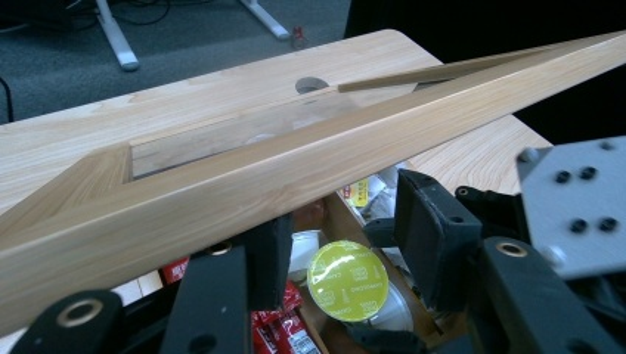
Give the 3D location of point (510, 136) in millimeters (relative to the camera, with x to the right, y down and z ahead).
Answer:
(279, -58, 452)

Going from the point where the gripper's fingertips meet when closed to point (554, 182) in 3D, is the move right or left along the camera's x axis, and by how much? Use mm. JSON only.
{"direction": "right", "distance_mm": 89}

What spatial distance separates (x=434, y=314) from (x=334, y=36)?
74.51 inches

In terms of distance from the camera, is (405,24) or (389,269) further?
(405,24)

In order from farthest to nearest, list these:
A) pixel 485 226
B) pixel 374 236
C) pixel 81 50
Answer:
1. pixel 81 50
2. pixel 374 236
3. pixel 485 226

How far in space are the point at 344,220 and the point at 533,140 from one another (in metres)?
0.364

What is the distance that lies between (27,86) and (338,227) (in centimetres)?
162.3

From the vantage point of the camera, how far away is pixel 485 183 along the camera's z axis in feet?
1.278

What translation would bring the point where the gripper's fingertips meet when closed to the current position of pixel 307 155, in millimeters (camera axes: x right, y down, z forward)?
(-11, -13, -38)

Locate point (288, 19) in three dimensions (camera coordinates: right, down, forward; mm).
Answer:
(-146, -938, 1900)

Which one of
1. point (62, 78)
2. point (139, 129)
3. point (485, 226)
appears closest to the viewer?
point (485, 226)

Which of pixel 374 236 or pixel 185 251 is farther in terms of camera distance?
pixel 374 236

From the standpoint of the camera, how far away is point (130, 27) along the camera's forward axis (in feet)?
5.375

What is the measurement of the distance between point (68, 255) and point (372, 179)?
24.9 cm

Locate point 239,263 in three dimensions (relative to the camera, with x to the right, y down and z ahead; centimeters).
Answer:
(-1.5, 1.8, 6.5)

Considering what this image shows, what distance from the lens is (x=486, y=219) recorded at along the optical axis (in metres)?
0.183

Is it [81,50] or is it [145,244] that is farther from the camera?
[81,50]

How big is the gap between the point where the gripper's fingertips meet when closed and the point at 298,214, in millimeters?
144

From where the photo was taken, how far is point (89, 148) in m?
0.335

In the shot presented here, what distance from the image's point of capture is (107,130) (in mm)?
352

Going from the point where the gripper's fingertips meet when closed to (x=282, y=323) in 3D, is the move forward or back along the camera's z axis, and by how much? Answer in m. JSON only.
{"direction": "forward", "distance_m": 0.081}

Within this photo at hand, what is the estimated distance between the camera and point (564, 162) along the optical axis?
0.130m

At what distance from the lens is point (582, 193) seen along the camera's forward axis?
122mm

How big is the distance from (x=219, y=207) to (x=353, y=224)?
187 mm

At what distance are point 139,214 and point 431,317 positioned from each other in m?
0.205

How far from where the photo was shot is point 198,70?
4.946ft

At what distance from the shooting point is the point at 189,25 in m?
1.726
